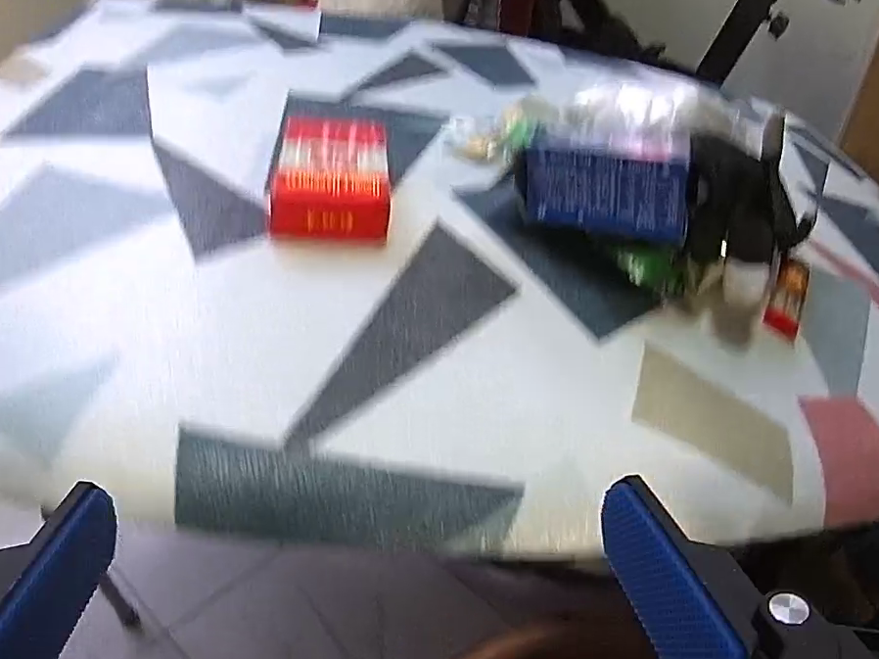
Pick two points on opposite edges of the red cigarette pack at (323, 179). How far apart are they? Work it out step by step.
True span ~ 5.5 cm
Opposite edges: (273, 176), (388, 183)
Apparent span = sqrt((388 - 273)**2 + (183 - 176)**2) = 115 px
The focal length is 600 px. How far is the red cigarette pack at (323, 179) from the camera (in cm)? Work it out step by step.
Depth = focal length * true span / apparent span = 600 * 5.5 / 115 = 28.7 cm
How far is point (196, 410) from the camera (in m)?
0.207
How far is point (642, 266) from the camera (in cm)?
26.1
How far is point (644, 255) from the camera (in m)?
0.263
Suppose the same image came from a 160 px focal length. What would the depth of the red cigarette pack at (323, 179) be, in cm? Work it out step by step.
Depth = focal length * true span / apparent span = 160 * 5.5 / 115 = 7.7 cm
